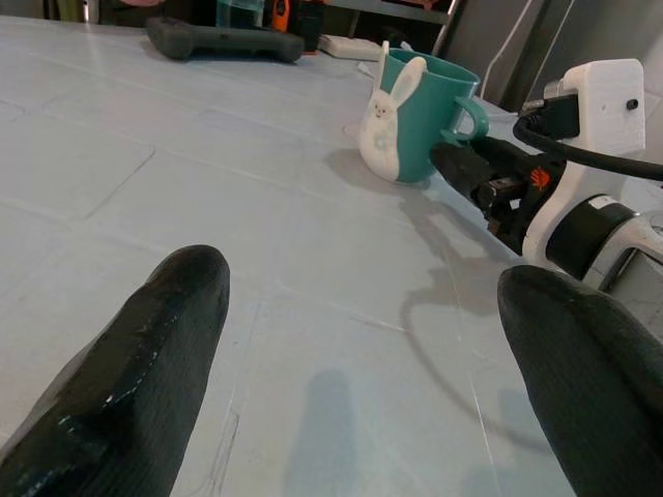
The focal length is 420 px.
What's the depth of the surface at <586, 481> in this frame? The camera is separated from the surface at <586, 481> by 7.0 centimetres.
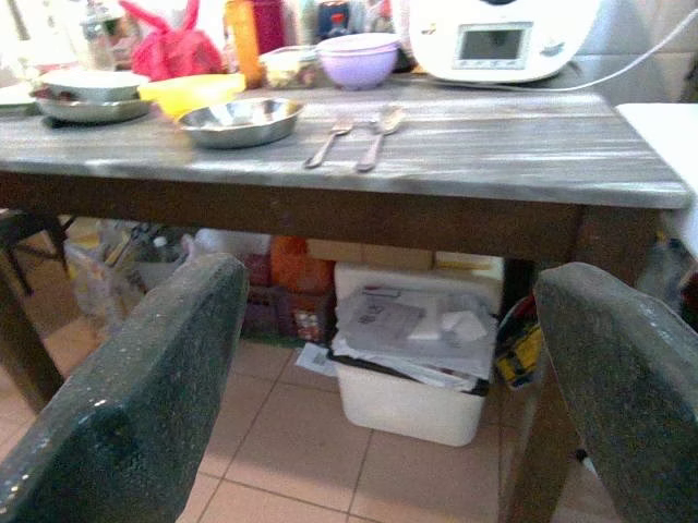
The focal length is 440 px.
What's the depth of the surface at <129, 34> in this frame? The camera is separated from the surface at <129, 34> by 104.8 centimetres.
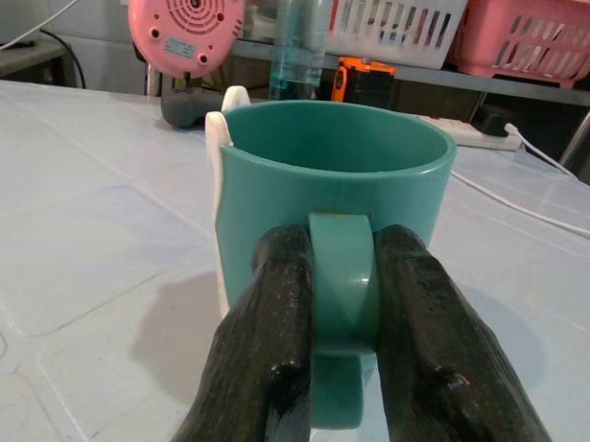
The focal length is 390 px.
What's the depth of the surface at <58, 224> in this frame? The camera is separated from the surface at <58, 224> by 23.4 centimetres.
